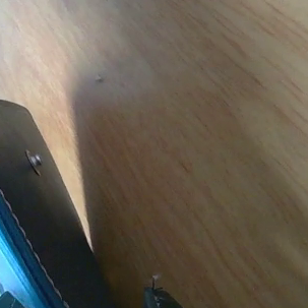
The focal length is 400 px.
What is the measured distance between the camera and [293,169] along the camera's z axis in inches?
3.51

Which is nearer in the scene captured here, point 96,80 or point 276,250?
point 276,250

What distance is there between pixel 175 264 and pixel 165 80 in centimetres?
5.7

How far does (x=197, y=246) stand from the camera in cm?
11.7

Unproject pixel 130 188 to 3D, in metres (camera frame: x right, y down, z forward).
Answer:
(-0.009, 0.012, 0.144)

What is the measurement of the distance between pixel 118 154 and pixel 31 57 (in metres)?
0.101

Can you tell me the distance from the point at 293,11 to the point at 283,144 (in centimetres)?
2.7

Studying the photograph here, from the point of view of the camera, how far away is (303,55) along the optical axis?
0.085m

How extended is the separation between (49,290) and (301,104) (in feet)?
0.207

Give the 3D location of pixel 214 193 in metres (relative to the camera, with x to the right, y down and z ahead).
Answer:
(0.016, 0.010, 0.109)

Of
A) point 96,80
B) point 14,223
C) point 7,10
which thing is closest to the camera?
point 14,223

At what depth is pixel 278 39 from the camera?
89 mm

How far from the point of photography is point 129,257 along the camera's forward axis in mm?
150

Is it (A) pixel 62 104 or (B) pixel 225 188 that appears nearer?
(B) pixel 225 188

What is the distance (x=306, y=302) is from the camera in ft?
0.294

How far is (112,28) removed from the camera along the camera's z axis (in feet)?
0.466

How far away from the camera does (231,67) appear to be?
0.328 feet
